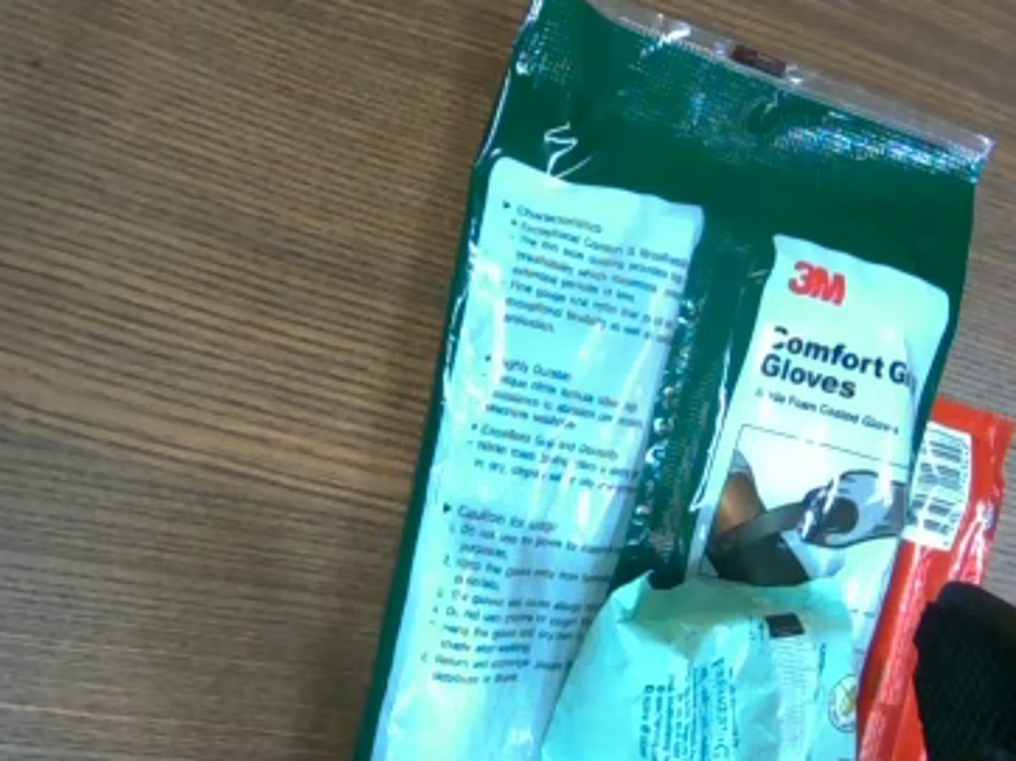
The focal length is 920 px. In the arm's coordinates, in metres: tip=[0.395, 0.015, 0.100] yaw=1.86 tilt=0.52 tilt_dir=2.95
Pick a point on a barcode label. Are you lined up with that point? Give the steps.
Barcode label: pixel (944, 456)
Going straight down, the gripper lands at: (315, 471)
Gap right in the picture ≈ 0.164 m
Gap up in the picture ≈ 0.000 m
Picture right, in the arm's axes = (cos(yaw), sin(yaw)) = (cos(1.86), sin(1.86)) = (-0.285, 0.958)
Picture up, in the arm's axes = (-sin(yaw), cos(yaw)) = (-0.958, -0.285)
Move = gap right × picture right + gap up × picture up = 0.164 × (-0.285, 0.958) + 0.000 × (-0.958, -0.285) = (-0.047, 0.157) m
Target = tip + move = (0.395, 0.015) + (-0.047, 0.157) = (0.348, 0.172) m
Length of the move = √((-0.047)² + 0.157²) = 0.164 m
Lined up (within 0.02 m)? 0.164 ≥ 0.02, so no
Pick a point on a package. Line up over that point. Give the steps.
Package: pixel (719, 206)
Going straight down, the gripper lands at: (315, 471)
Gap right in the picture ≈ 0.091 m
Gap up in the picture ≈ 0.062 m
Picture right, in the arm's axes = (cos(yaw), sin(yaw)) = (cos(1.86), sin(1.86)) = (-0.285, 0.958)
Picture up, in the arm's axes = (-sin(yaw), cos(yaw)) = (-0.958, -0.285)
Move = gap right × picture right + gap up × picture up = 0.091 × (-0.285, 0.958) + 0.062 × (-0.958, -0.285) = (-0.085, 0.070) m
Target = tip + move = (0.395, 0.015) + (-0.085, 0.070) = (0.310, 0.085) m
Length of the move = √((-0.085)² + 0.070²) = 0.110 m
Lined up already (within 0.02 m)? 0.110 ≥ 0.02, so no
